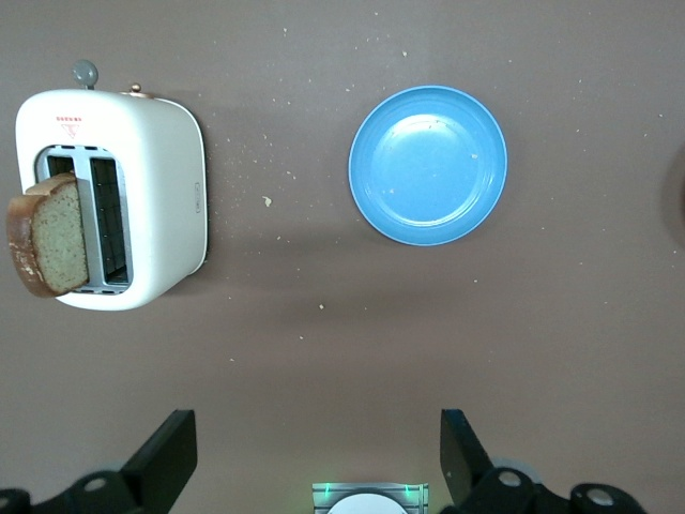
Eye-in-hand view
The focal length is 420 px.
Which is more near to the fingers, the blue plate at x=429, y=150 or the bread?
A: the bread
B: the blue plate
A

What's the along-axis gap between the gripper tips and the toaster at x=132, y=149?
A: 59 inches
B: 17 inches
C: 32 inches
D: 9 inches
D

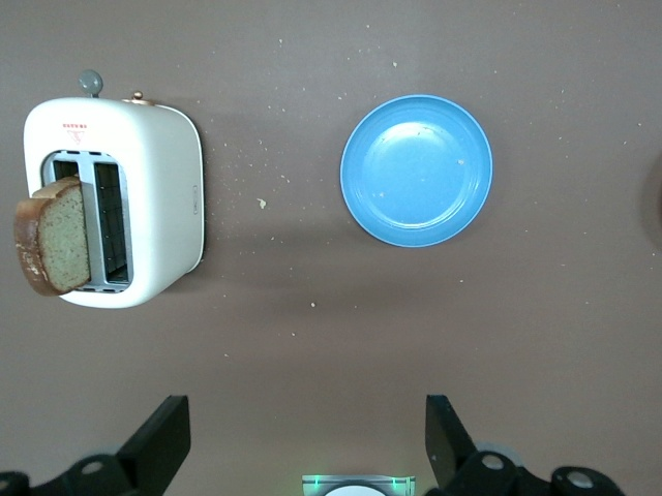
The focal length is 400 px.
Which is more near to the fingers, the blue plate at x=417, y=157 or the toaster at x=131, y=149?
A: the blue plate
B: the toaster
B

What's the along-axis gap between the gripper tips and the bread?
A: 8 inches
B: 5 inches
A

